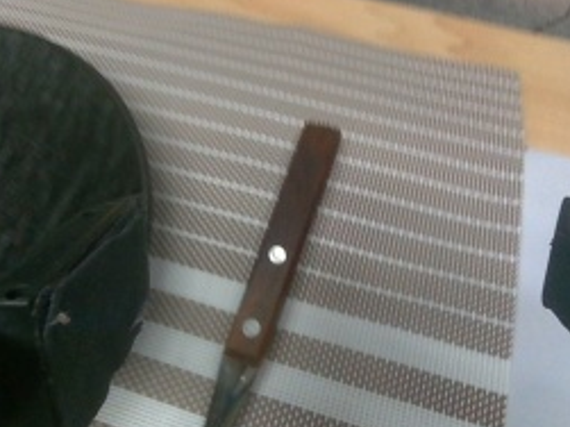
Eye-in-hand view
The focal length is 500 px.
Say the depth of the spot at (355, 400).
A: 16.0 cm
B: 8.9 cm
A
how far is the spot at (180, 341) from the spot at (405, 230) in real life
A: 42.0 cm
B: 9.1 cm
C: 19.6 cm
B
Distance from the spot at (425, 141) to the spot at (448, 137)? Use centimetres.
1.1 cm
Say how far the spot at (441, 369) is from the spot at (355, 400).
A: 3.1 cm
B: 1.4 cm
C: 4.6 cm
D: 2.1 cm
A
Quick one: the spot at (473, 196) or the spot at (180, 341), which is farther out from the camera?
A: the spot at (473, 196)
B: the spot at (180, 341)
A
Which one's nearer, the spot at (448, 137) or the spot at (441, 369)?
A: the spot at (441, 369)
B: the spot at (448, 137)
A
